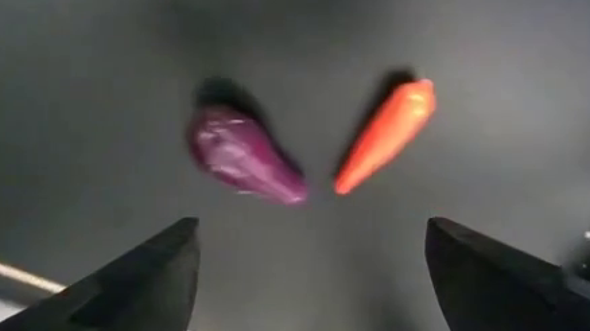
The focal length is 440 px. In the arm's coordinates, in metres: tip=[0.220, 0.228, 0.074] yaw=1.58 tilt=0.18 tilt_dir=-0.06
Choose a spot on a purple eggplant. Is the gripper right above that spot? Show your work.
Purple eggplant: at (233, 148)
Spot straight below the gripper: (312, 111)
Gap right in the image ≈ -0.028 m
Gap up in the image ≈ -0.003 m
Image right, in the arm's axes = (cos(yaw), sin(yaw)) = (cos(1.58), sin(1.58)) = (-0.009, 1.000)
Image up, in the arm's axes = (-sin(yaw), cos(yaw)) = (-1.000, -0.009)
Move = gap right × image right + gap up × image up = -0.028 × (-0.009, 1.000) + (-0.003) × (-1.000, -0.009) = (0.003, -0.028) m
Target = tip + move = (0.220, 0.228) + (0.003, -0.028) = (0.223, 0.200) m
Length of the move = √(0.003² + (-0.028)²) = 0.028 m
Lined up (within 0.02 m)? 0.028 ≥ 0.02, so no
